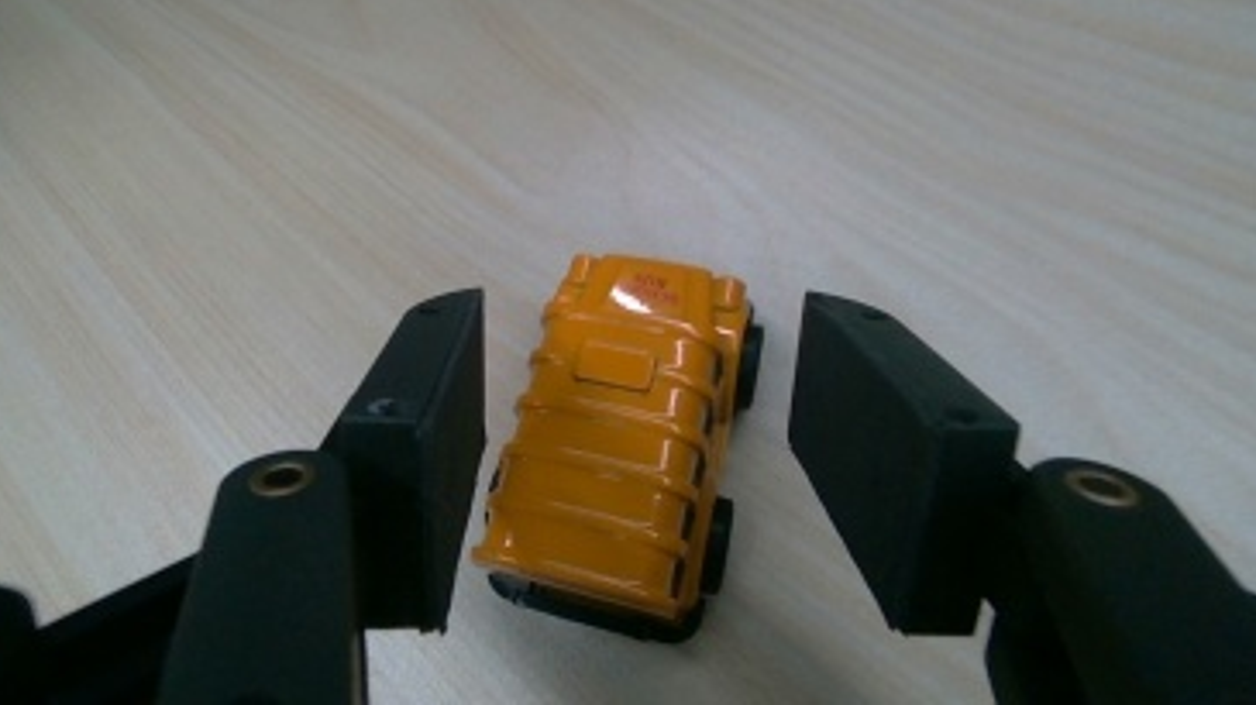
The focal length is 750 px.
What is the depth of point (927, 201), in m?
0.159
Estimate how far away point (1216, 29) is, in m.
0.167
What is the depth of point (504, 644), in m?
0.133
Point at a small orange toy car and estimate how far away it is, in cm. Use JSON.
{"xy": [600, 551], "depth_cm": 11.5}
